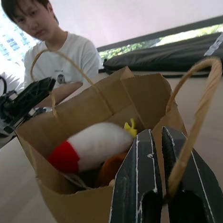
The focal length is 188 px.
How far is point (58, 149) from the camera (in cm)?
27.4
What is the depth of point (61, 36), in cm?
87.7
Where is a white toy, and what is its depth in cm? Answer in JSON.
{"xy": [91, 145], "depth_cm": 28.2}
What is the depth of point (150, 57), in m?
0.611
